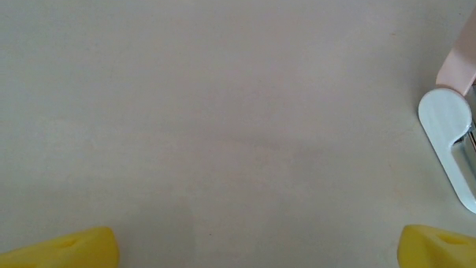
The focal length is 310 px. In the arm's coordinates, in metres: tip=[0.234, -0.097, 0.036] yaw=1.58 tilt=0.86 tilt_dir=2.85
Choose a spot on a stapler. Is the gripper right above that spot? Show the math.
Stapler: pixel (445, 115)
Going straight down, the gripper lands at: (237, 242)
Error right in the image: about 0.099 m
Error up in the image: about 0.057 m
Image right, in the arm's axes = (cos(yaw), sin(yaw)) = (cos(1.58), sin(1.58)) = (-0.009, 1.000)
Image up, in the arm's axes = (-sin(yaw), cos(yaw)) = (-1.000, -0.009)
Move = error right * image right + error up * image up = 0.099 * (-0.009, 1.000) + 0.057 * (-1.000, -0.009) = (-0.058, 0.098) m
Goal = tip + move = (0.234, -0.097) + (-0.058, 0.098) = (0.176, 0.001) m
Distance to move = sqrt((-0.058)^2 + 0.098^2) = 0.114 m
Lined up (within 0.02 m)? 0.114 >= 0.02, so no
